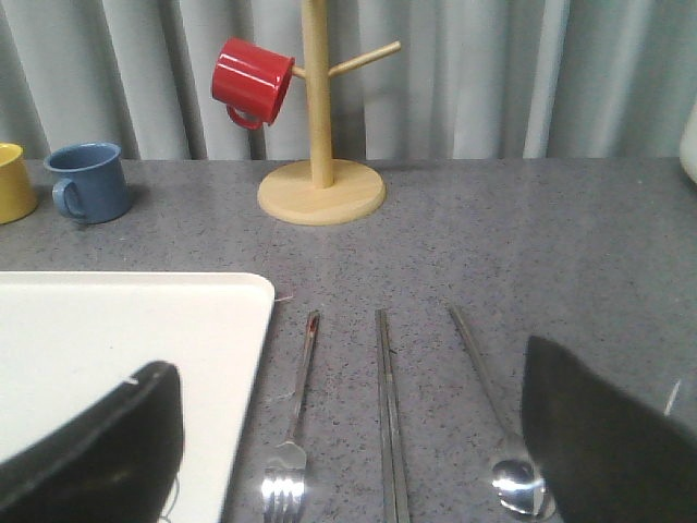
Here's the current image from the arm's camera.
How far ahead of the fingertips, along the gripper's axis, is the fork handle seen at (313, 318)? Answer: 29.9 centimeters
L/R offset to the fork handle seen at (313, 318) from the tips? Answer: Left 3.2 centimeters
